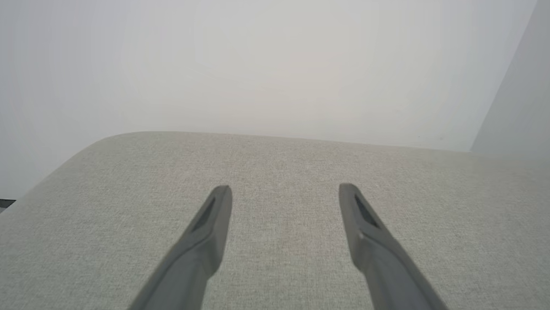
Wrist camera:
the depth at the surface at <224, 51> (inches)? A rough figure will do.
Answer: 24 in
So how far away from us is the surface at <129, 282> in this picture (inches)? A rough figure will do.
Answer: 9 in
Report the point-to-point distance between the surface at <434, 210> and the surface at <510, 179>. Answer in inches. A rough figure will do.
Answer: 8 in
